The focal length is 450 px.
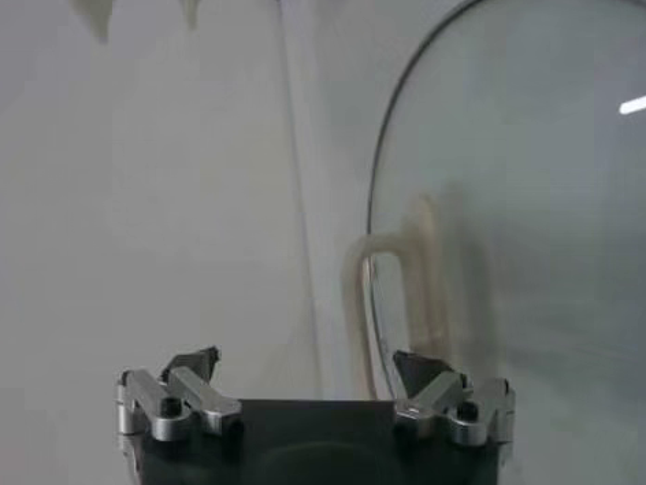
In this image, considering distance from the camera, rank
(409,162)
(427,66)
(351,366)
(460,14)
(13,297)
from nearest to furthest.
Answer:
1. (460,14)
2. (427,66)
3. (409,162)
4. (351,366)
5. (13,297)

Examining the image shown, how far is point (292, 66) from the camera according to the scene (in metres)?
0.57

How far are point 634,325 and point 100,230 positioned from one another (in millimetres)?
551

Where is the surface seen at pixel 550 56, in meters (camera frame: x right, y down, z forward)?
(0.090, -0.073, 0.185)

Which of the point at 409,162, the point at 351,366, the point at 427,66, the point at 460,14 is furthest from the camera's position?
the point at 351,366

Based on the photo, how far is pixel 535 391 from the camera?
21.7 cm

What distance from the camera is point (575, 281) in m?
0.19

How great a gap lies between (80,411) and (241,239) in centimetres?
29.9

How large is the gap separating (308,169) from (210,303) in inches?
8.42

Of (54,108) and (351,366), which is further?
(54,108)

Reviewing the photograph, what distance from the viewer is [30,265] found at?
0.53m

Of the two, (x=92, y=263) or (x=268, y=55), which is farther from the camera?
(x=268, y=55)

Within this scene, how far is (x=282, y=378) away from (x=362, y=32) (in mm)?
431

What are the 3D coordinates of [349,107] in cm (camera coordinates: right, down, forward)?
(2.2, -11.7, 39.6)

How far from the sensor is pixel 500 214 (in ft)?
0.74

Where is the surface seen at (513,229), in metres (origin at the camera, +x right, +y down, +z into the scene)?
(0.089, -0.006, 0.218)

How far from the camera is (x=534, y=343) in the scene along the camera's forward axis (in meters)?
0.21

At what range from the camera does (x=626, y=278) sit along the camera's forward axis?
0.549ft

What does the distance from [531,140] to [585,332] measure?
8.2cm

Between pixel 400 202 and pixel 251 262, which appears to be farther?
pixel 251 262

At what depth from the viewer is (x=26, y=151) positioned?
532 millimetres

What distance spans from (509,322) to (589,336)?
0.05 metres

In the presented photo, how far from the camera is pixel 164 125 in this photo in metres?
0.57
